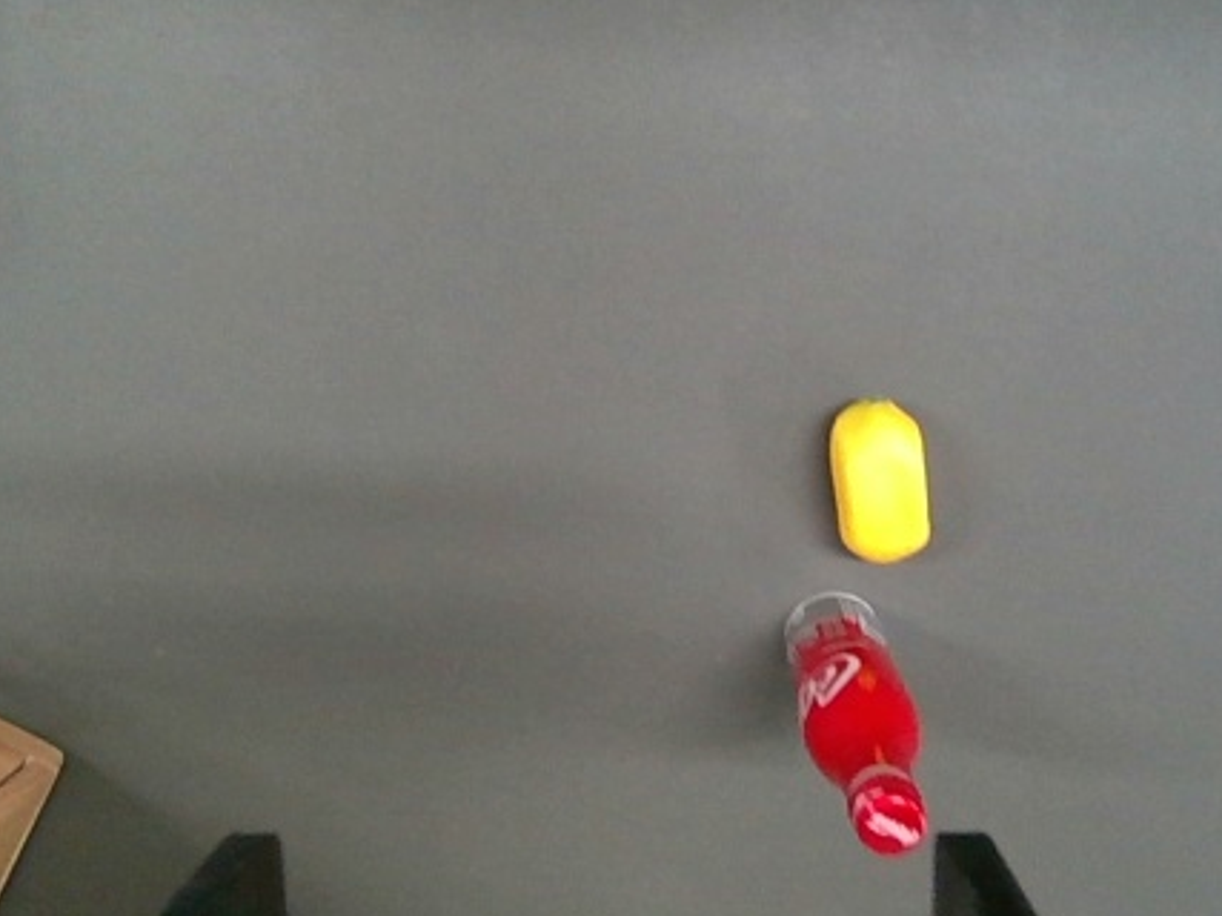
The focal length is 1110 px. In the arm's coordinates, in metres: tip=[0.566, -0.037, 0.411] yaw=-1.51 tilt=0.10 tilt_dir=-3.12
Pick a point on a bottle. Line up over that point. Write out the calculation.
Bottle: pixel (859, 719)
Spot straight below the gripper: (653, 390)
Offset right in the picture ≈ 0.088 m
Offset up in the picture ≈ -0.124 m
Picture right, in the arm's axes = (cos(yaw), sin(yaw)) = (cos(-1.51), sin(-1.51)) = (0.061, -0.998)
Picture up, in the arm's axes = (-sin(yaw), cos(yaw)) = (0.998, 0.061)
Move = offset right · picture right + offset up · picture up = 0.088 · (0.061, -0.998) + (-0.124) · (0.998, 0.061) = (-0.118, -0.095) m
New position = tip + move = (0.566, -0.037) + (-0.118, -0.095) = (0.448, -0.132) m
Distance to move = √((-0.118)² + (-0.095)²) = 0.151 m
Lined up already (within 0.02 m)? 0.151 ≥ 0.02, so no
